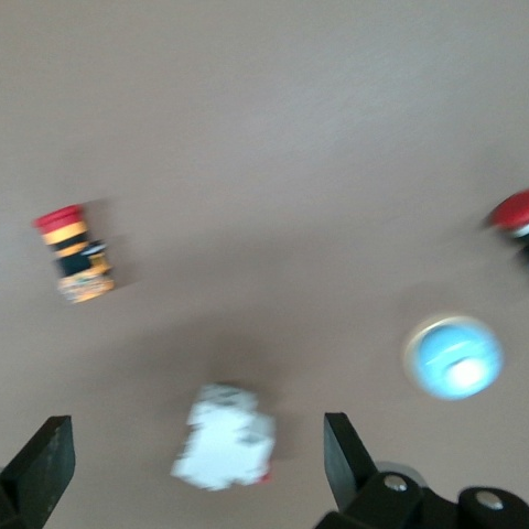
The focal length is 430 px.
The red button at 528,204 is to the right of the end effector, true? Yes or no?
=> Yes
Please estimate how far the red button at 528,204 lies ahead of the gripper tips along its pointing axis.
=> 5.7 in
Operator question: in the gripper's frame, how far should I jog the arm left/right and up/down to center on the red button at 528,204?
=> Right: 8.9 in and up: 3.4 in
